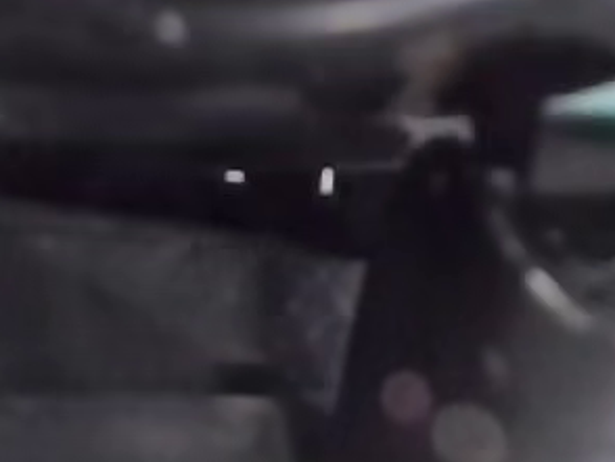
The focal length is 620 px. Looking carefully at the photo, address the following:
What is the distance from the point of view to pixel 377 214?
0.270 ft

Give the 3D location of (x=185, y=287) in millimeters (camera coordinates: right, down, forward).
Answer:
(-19, 9, 96)

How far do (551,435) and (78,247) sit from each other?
0.070 metres

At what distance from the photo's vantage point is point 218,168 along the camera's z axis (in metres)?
0.075

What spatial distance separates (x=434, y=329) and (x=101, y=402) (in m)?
0.065

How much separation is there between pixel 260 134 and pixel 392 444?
35 millimetres

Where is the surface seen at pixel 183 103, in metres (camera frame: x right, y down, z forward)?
(-0.011, -0.011, 0.057)

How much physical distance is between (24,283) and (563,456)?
7.8 centimetres

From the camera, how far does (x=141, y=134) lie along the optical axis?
0.199 ft

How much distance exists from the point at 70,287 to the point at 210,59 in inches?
2.20

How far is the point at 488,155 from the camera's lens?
0.058 m

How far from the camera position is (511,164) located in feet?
0.184

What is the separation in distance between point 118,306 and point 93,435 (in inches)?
1.00

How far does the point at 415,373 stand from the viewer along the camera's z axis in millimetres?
63

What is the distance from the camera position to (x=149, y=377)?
3.88 inches

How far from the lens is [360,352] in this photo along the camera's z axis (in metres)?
0.071

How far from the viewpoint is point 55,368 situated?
9.9 cm

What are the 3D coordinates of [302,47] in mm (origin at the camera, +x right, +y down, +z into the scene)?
(-1, -15, 53)
